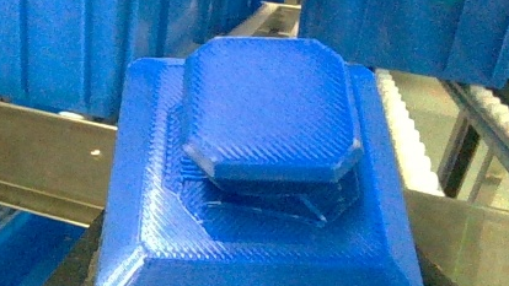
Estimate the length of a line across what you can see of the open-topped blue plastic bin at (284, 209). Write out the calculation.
Actual size ≈ 4.2 cm
Edges: (106, 209), (405, 209)
Size in the image = 405 - 106 = 299 px
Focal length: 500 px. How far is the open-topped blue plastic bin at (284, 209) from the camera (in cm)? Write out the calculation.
Depth = focal length * actual size / size in the image = 500 * 4.2 / 299 = 7.0 cm
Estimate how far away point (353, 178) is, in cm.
7.0
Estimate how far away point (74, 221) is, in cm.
44.0
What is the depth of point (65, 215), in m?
0.440
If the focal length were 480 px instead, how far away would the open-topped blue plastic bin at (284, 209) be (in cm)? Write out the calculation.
Depth = focal length * actual size / size in the image = 480 * 4.2 / 299 = 6.7 cm
